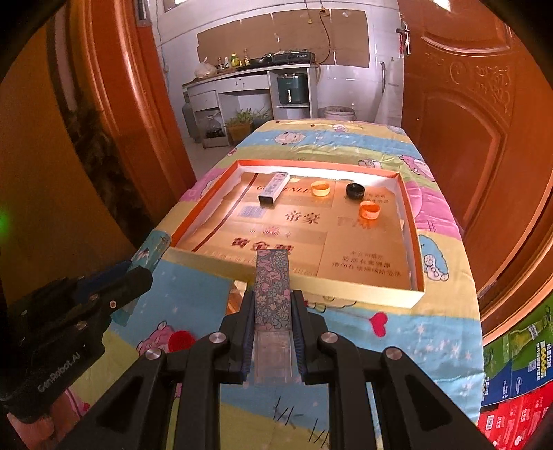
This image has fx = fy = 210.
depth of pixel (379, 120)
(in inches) 50.5
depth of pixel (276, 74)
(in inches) 55.1
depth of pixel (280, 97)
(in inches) 61.1
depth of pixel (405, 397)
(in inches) 1.7
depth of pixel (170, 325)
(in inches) 8.2
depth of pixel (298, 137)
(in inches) 20.7
